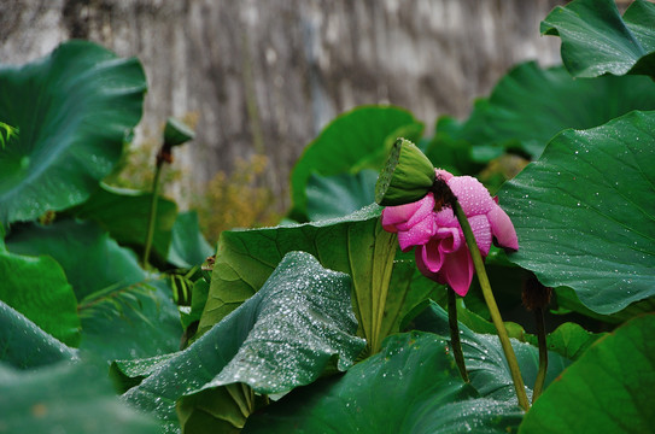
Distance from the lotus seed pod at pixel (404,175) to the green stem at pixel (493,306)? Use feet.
0.6
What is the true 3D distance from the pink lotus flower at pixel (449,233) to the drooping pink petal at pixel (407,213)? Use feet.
0.2
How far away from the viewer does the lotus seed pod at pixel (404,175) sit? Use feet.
4.4
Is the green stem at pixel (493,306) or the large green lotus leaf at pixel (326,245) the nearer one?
green stem
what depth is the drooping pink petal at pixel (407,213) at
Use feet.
4.8
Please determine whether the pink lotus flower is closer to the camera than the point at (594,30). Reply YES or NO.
YES
